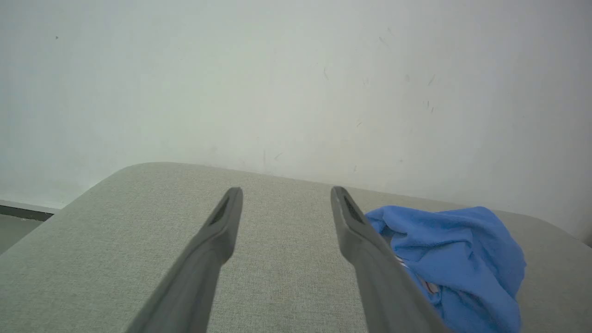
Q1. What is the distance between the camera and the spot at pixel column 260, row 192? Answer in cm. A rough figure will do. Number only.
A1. 42

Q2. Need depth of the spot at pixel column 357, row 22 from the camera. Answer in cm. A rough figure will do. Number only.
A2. 50

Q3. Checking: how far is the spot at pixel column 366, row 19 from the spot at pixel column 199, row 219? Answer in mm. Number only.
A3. 533

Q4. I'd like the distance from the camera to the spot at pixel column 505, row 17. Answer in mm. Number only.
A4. 491

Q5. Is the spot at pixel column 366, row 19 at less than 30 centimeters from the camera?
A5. nope

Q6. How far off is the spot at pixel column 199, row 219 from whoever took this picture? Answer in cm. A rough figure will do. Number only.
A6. 33

